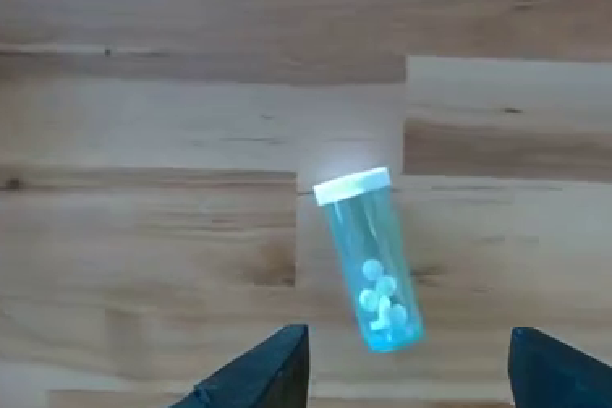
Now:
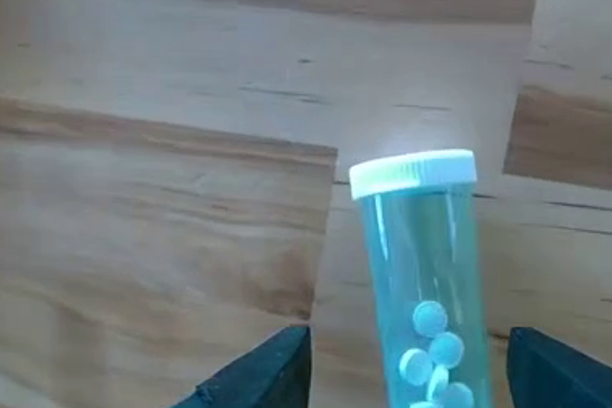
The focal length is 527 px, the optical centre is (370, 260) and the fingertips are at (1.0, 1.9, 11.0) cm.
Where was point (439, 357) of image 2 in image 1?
[382, 291]
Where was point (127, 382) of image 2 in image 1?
[171, 353]
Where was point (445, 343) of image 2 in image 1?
[384, 282]
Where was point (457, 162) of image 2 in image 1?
[380, 175]
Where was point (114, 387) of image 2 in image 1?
[163, 358]
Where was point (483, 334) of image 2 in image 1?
[408, 274]
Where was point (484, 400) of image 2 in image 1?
[415, 312]
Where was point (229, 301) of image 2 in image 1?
[235, 283]
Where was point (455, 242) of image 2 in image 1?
[384, 222]
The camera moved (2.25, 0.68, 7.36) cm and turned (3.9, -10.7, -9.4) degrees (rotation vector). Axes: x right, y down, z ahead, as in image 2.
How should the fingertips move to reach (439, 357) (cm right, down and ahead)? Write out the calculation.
Same point in image 1: (382, 291)
Lens distortion: small
With the camera's turn undone = (382, 291) rotated by (-3.9, 10.7, 9.4) degrees = (474, 338)
Disparity in x = 474 − 439 = 35 px
Pixels from centre = 474 − 370 = 104 px
Depth = (focal length × move right − pixels from centre × move ahead) ÷ disparity = (527 × 2.25 − 104 × 7.36) ÷ 35 = (1185.75 − 765.44) ÷ 35 = 420.31 ÷ 35 = 12.0 cm
Right of the camera = (x − centre x) × depth ÷ focal length = (439 − 370) × 12.0 ÷ 527 = 1.6 cm
Down from the camera = (y − centre y) × depth ÷ focal length = (357 − 260) × 12.0 ÷ 527 = 2.2 cm
Offset = (right, down, depth) − fingertips = (1.6, 2.2, 12.0) − (1.0, 1.9, 11.0) = (0.6, 0.3, 1.0) cm
Would closing now pinch that exact spot? maybe
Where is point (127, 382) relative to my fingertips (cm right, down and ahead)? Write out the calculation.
Same point in image 1: (171, 353)
Lens distortion: small
With the camera's turn undone = (171, 353) rotated by (-3.9, 10.7, 9.4) degrees = (261, 360)
Disparity in x = 261 − 127 = 134 px
Pixels from centre = 261 − 370 = -109 px
Depth = (focal length × move right − pixels from centre × move ahead) ÷ disparity = (527 × 2.25 − (-109) × 7.36) ÷ 134 = (1185.75 − (-802.24)) ÷ 134 = 1987.99 ÷ 134 = 14.8 cm
Right of the camera = (x − centre x) × depth ÷ focal length = (127 − 370) × 14.8 ÷ 527 = -6.8 cm
Down from the camera = (y − centre y) × depth ÷ focal length = (382 − 260) × 14.8 ÷ 527 = 3.4 cm
Offset = (right, down, depth) − fingertips = (-6.8, 3.4, 14.8) − (1.0, 1.9, 11.0) = (-7.8, 1.5, 3.8) cm
Would closing now pinch that exact spot? no
